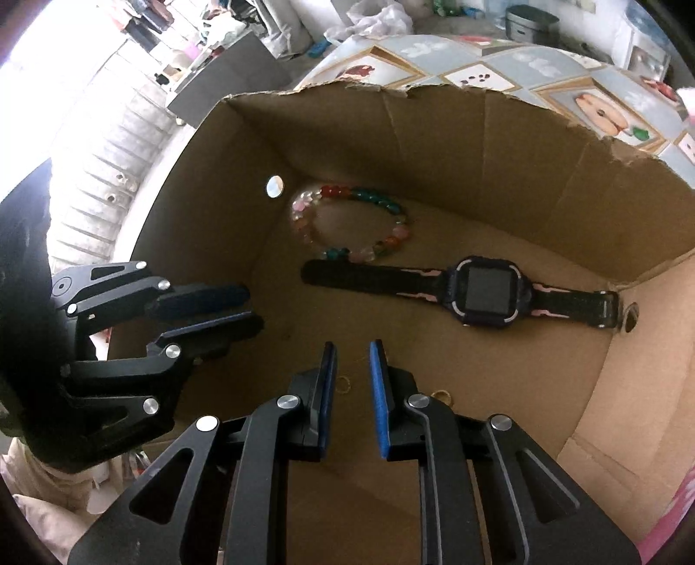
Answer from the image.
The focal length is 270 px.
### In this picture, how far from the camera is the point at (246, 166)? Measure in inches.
The point at (246, 166) sits about 7.3in away.

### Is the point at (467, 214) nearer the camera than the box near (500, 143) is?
no

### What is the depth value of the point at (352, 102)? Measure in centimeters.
I'd estimate 11.5cm.

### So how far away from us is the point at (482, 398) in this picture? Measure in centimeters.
Maybe 14.7cm.

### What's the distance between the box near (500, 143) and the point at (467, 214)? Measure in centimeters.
They're about 7.9cm apart.

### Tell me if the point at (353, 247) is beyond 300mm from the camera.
no

